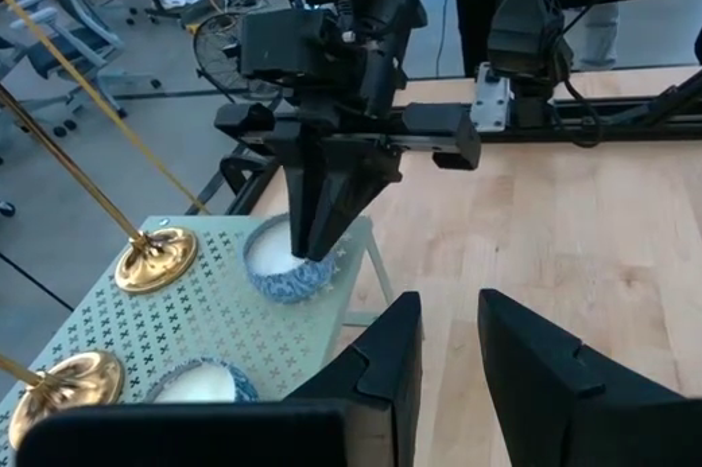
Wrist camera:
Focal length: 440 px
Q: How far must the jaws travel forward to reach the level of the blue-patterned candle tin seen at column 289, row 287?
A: For the fingertips to be even with the blue-patterned candle tin seen at column 289, row 287, the arm must advance 15.1 cm.
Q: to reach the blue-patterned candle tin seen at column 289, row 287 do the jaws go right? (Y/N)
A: N.
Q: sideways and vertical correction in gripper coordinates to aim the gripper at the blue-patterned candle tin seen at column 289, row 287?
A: To line the gripper up with the blue-patterned candle tin seen at column 289, row 287 in its own frame, it should move 8.5 cm to the left and 7.4 cm down.
